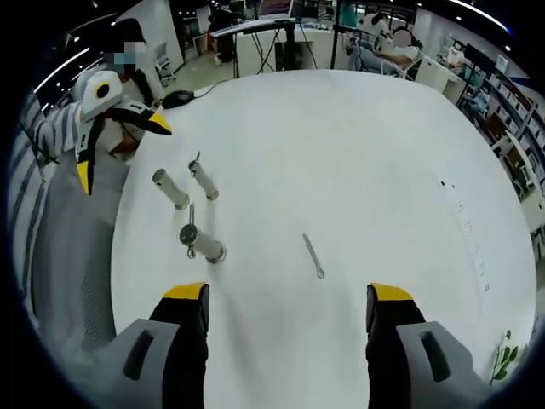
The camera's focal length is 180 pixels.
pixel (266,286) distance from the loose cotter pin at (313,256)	5.9 centimetres
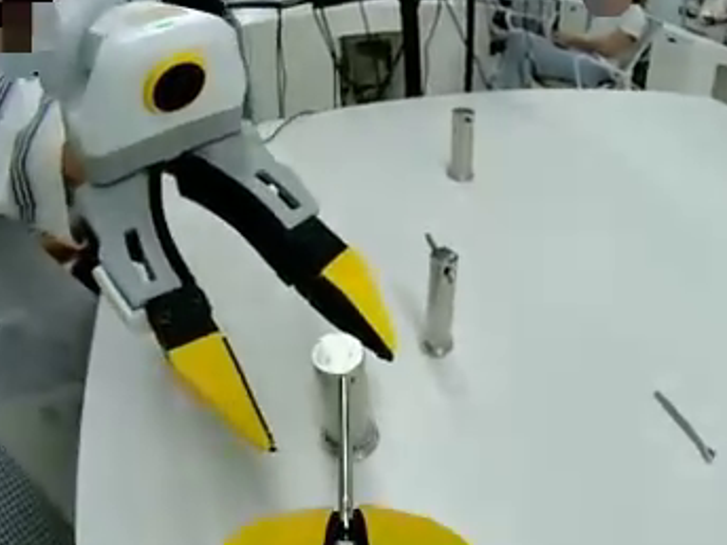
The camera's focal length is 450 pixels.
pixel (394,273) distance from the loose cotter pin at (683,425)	20.2 centimetres
